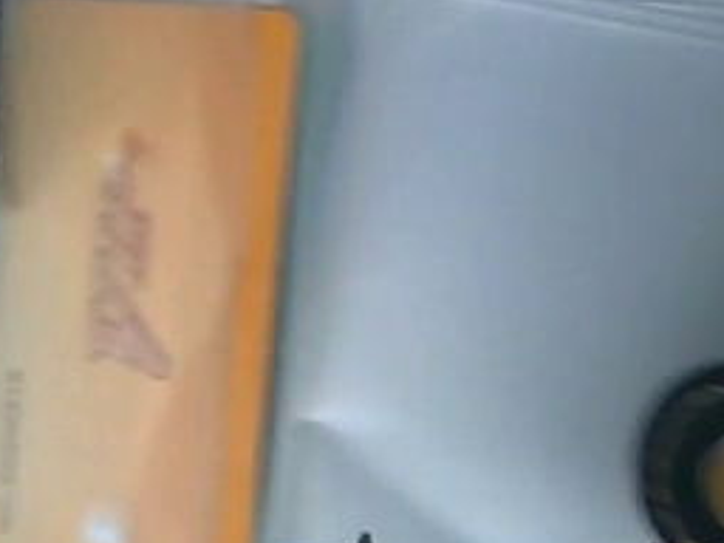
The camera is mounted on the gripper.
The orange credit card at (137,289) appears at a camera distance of 6.3 inches.
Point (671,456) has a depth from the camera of 4.2 inches.
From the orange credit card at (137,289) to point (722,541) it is 3.5 inches.
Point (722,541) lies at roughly 4.1 inches from the camera.
